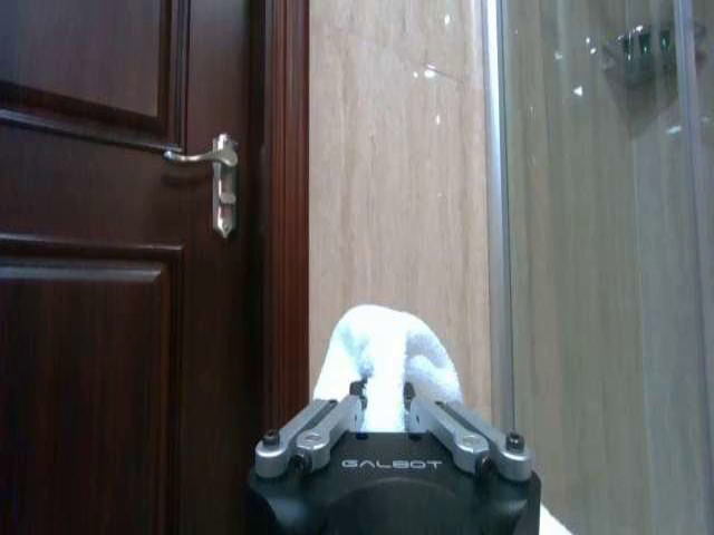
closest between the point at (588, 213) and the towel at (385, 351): the towel at (385, 351)
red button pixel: can't see any red button
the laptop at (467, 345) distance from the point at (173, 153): not in the image
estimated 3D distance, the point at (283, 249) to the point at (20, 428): 428 millimeters
